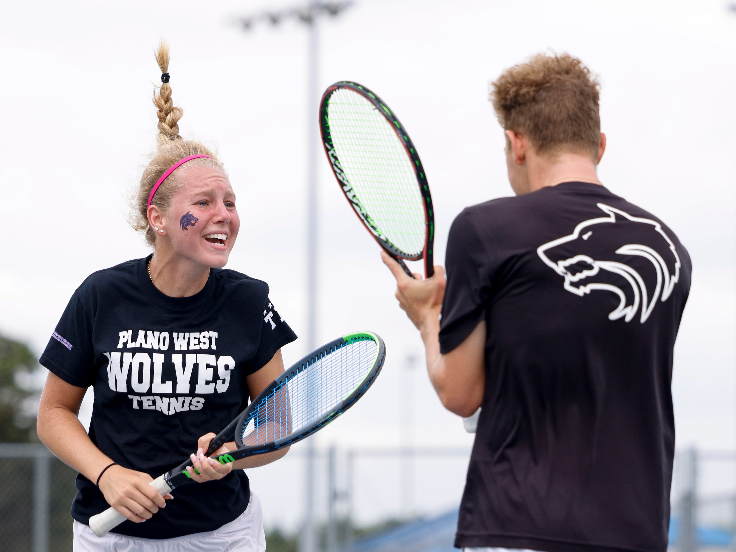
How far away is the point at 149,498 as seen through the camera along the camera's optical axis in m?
5.82

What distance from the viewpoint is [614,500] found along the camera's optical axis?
438 centimetres

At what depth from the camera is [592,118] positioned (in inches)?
193

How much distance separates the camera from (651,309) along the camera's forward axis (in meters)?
4.54

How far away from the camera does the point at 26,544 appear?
22.8m

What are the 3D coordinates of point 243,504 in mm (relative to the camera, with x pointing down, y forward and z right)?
(800, 6489, -437)

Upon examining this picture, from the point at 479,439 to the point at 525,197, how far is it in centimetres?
62

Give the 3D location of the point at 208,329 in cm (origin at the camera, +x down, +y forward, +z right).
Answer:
(18, 627, -54)

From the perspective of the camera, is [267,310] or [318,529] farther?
[318,529]

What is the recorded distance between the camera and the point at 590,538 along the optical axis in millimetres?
4301

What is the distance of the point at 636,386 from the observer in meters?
4.49

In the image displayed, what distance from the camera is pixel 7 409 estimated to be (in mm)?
52929

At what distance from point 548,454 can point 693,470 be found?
46.8 ft

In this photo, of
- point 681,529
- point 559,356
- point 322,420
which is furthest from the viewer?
point 681,529

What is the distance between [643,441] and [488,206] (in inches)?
27.5

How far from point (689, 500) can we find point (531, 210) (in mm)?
13937

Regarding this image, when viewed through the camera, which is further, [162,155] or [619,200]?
[162,155]

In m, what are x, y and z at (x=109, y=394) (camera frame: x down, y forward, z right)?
(0.39, 6.15, -0.86)

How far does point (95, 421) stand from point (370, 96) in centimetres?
150

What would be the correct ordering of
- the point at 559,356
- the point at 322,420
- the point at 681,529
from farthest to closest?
the point at 681,529 > the point at 322,420 > the point at 559,356

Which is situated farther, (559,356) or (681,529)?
(681,529)

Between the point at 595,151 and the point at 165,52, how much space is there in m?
2.70

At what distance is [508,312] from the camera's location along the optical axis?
452 cm
